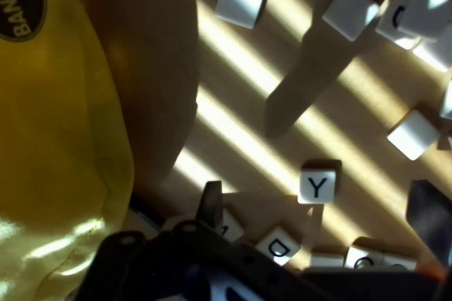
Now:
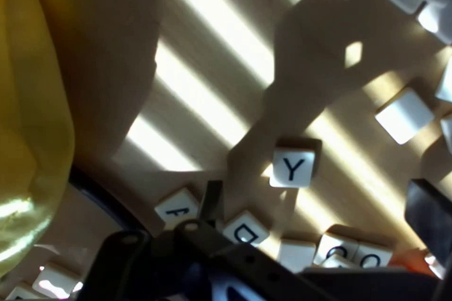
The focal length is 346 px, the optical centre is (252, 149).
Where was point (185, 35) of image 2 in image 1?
[220, 80]
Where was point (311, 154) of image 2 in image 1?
[332, 173]
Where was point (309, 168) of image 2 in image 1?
[332, 186]
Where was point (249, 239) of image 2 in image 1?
[283, 253]
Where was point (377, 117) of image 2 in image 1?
[388, 137]
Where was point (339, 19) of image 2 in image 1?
[347, 58]
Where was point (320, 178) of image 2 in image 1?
[342, 194]
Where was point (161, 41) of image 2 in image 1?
[200, 86]
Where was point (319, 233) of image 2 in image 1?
[345, 246]
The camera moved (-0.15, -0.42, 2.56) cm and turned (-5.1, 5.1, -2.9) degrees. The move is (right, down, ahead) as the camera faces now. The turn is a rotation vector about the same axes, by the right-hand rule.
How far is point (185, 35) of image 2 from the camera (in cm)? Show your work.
Match in image 1: (220, 80)
Lens distortion: small
Corrected for the turn = (220, 80) rotated by (5.1, -5.1, 2.9) degrees = (192, 44)
Shift in y = 44 − 35 = 9 px, too small to triangulate
Estimated depth ≈ 14.0 cm
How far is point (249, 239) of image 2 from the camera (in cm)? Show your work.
Match in image 1: (283, 253)
Lens distortion: small
Corrected for the turn = (283, 253) rotated by (5.1, -5.1, 2.9) degrees = (247, 221)
Shift in y = 221 − 239 = -18 px
Pixels from centre = 221 − 149 = 72 px
Depth = (focal length × move down − pixels from centre × move ahead) ÷ shift = (346 × (-0.42) − 72 × 2.56) ÷ (-18) = (-145.32 − 184.32) ÷ (-18) = -329.64 ÷ (-18) = 18.3 cm
